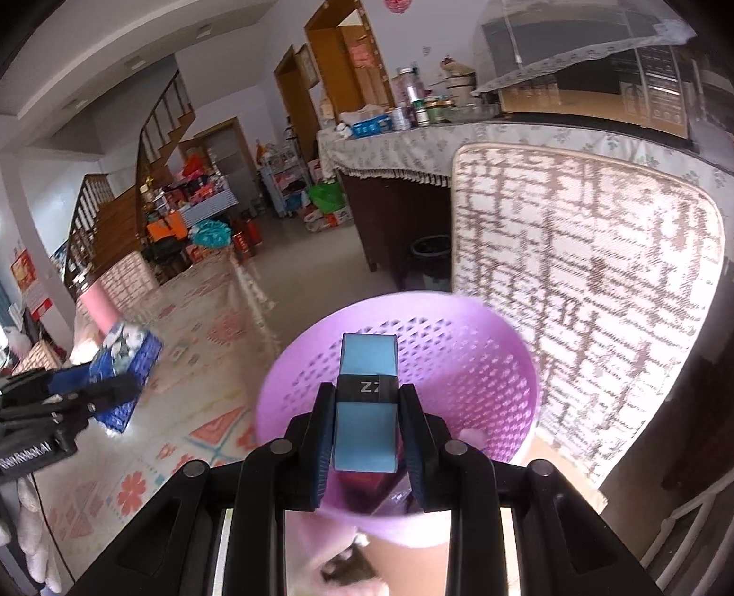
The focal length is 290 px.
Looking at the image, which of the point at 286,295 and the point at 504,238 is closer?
the point at 504,238

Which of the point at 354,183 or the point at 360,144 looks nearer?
the point at 360,144

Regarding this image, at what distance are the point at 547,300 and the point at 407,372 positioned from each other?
22.0 centimetres

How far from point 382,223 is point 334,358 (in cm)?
130.4

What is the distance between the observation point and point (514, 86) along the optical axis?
1.732ft

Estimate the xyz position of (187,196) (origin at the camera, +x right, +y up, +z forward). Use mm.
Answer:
(-2018, 1183, 2698)

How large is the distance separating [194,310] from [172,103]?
528.9 cm

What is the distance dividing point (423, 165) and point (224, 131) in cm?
459.9

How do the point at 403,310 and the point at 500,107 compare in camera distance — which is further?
the point at 500,107

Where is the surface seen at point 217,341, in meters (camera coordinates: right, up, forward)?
(-0.199, -0.056, 0.347)

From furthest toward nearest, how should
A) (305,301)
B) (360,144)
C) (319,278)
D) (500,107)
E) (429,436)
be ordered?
(319,278) → (305,301) → (360,144) → (500,107) → (429,436)

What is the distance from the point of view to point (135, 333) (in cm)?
14.7

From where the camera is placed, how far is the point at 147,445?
21.9cm

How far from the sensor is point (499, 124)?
1.921 ft

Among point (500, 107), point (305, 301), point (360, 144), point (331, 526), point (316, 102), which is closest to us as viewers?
point (331, 526)

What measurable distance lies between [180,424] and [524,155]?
0.523 meters

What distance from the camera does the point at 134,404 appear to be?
0.135 meters

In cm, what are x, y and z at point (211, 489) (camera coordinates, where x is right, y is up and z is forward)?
(-4.4, -5.4, 6.0)

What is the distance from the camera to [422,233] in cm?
162.8

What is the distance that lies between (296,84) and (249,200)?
7.006 ft

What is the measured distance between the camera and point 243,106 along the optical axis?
3.799 m

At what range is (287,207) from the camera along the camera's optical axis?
388.2 cm

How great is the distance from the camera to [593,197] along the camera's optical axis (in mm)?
243
